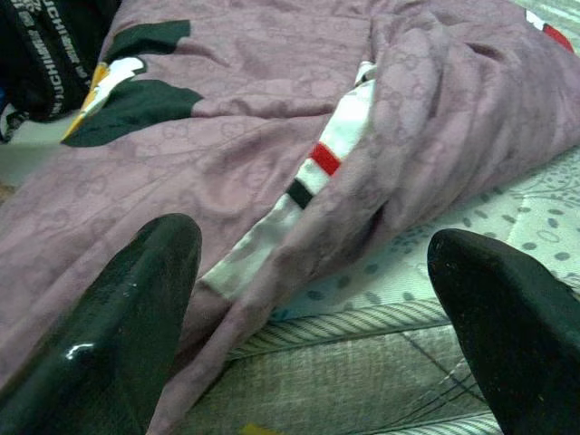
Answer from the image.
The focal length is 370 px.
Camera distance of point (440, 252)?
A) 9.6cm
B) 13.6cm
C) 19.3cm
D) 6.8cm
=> A
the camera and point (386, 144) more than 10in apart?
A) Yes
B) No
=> B
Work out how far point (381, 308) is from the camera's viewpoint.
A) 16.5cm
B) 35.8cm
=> A
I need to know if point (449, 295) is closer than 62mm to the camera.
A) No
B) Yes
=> A
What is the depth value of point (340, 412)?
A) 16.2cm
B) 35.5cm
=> A
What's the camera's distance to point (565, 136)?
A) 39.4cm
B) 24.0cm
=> B
